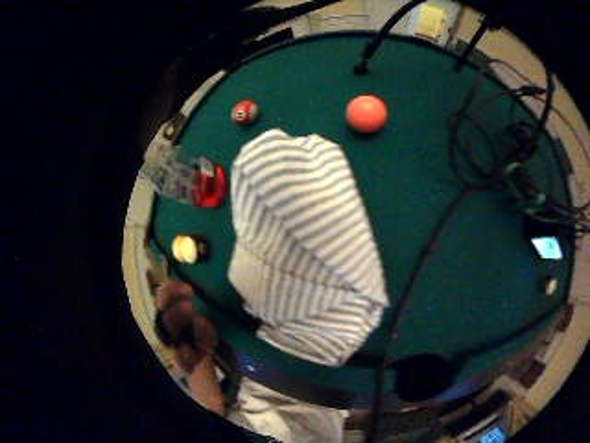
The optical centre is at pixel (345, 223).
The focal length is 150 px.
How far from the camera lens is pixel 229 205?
21.7 centimetres

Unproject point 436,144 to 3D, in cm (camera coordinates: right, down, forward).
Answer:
(15.0, -13.1, 20.1)

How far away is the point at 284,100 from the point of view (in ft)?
0.80

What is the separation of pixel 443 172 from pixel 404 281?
172mm

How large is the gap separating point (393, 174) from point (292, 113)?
22.9cm

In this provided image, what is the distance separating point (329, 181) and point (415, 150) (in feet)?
0.51

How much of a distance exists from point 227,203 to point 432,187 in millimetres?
341

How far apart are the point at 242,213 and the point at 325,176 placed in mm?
96

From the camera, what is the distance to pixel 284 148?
0.403ft

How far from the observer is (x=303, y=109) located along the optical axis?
9.13 inches

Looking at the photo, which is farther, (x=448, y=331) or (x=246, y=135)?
(x=246, y=135)

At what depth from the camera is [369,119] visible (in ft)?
0.54

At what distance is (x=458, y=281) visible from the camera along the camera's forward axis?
0.556 feet

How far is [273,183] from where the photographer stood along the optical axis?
0.397 ft

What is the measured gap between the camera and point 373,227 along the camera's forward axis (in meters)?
0.19

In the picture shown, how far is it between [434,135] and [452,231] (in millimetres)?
166

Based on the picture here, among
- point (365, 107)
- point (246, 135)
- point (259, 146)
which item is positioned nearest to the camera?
point (259, 146)

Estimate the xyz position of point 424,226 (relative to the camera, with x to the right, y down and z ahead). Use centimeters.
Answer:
(10.5, 0.4, 18.5)

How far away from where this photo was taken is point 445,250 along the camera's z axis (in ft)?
0.59

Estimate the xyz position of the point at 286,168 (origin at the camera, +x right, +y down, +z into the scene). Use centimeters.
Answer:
(-5.4, -5.0, 12.5)

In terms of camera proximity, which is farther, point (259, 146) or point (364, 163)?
point (364, 163)

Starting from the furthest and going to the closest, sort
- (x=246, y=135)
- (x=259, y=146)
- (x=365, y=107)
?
(x=246, y=135) → (x=365, y=107) → (x=259, y=146)
